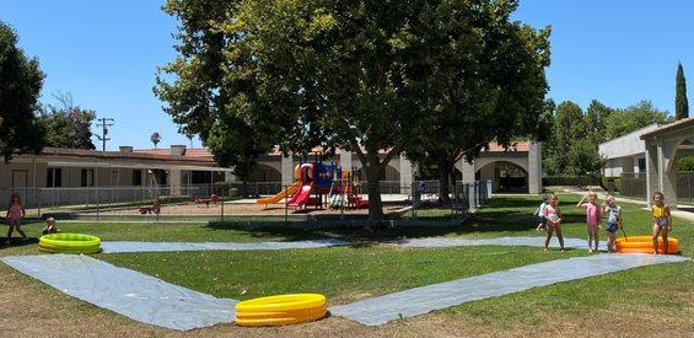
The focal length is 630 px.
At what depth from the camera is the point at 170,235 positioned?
22.0 metres

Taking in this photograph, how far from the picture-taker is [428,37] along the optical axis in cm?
2083

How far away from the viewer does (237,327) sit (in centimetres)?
832

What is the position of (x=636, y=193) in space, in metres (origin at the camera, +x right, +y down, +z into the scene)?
(20.38, 1.73, 44.08)

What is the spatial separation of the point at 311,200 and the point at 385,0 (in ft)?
56.4

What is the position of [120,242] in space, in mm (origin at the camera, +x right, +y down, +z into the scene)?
(-6900, 2250, 19136)

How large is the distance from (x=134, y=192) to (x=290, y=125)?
73.0 feet

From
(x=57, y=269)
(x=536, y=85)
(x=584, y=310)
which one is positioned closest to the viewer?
(x=584, y=310)

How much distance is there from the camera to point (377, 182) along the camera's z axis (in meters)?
24.5

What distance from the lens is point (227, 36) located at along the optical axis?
24.8 meters

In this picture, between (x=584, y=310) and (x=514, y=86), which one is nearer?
(x=584, y=310)

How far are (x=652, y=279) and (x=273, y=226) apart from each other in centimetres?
1663

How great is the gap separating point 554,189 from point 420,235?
5099cm

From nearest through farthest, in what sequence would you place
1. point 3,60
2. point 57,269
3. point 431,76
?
point 57,269 < point 431,76 < point 3,60

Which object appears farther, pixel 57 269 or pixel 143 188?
pixel 143 188

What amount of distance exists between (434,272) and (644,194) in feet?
115

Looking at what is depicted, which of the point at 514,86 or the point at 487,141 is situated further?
the point at 487,141

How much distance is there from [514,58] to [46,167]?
3244 centimetres

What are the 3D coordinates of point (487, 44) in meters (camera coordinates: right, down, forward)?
(5.30, -4.69, 23.70)

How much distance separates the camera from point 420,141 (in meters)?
23.0

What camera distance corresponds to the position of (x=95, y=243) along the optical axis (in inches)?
637

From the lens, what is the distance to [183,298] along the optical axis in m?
10.5

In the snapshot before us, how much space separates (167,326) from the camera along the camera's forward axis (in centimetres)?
843
